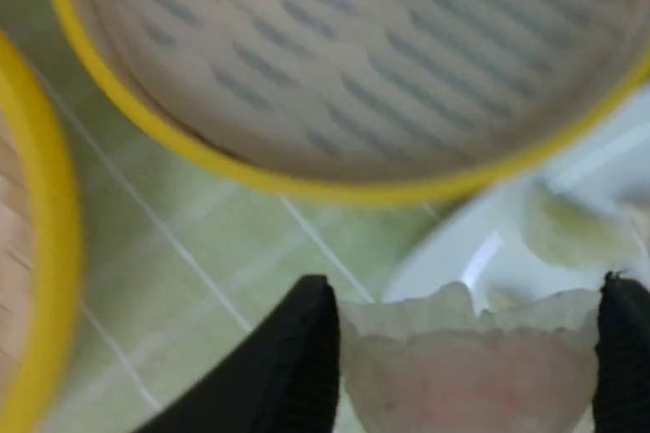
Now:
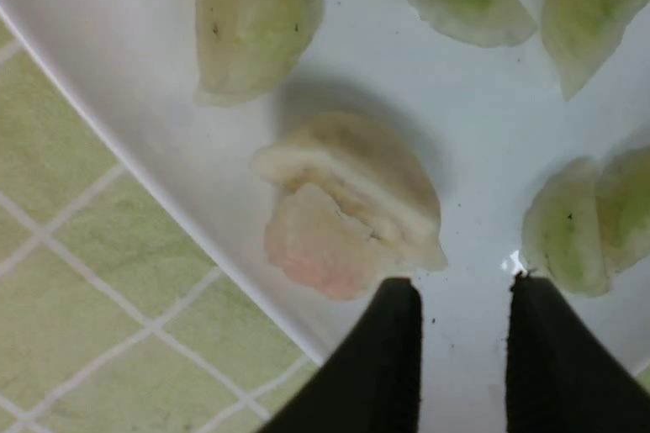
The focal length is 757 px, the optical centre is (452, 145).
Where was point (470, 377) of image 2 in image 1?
out of view
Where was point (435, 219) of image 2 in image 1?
out of view
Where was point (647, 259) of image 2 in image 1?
out of view
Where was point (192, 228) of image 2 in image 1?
out of view
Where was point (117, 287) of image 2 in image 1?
out of view
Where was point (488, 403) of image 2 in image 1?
out of view
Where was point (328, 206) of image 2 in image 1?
out of view
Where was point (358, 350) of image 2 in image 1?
on the gripper
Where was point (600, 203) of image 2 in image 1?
out of view
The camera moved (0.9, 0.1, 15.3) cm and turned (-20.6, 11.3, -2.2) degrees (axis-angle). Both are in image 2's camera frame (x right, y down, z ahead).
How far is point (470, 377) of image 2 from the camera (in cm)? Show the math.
Same point in image 1: out of view, so can't triangulate
Depth: about 24.7 cm
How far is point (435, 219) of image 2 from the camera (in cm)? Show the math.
Same point in image 1: out of view, so can't triangulate
Depth: about 20.1 cm
